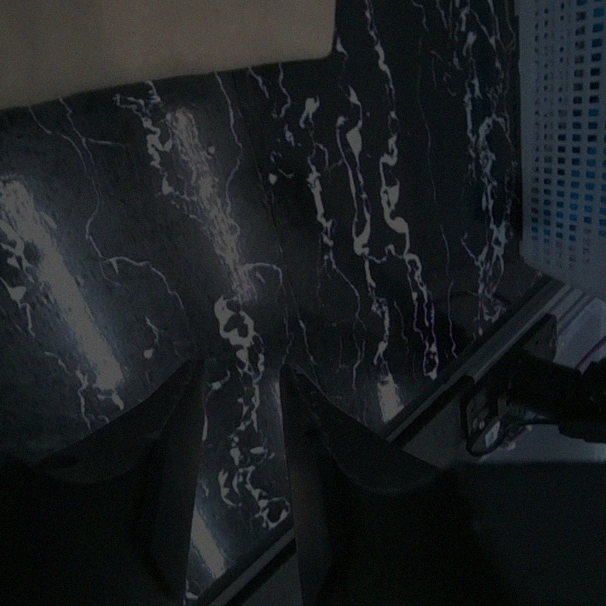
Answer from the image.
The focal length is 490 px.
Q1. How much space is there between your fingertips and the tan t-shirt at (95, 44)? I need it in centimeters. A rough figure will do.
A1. 16 cm.

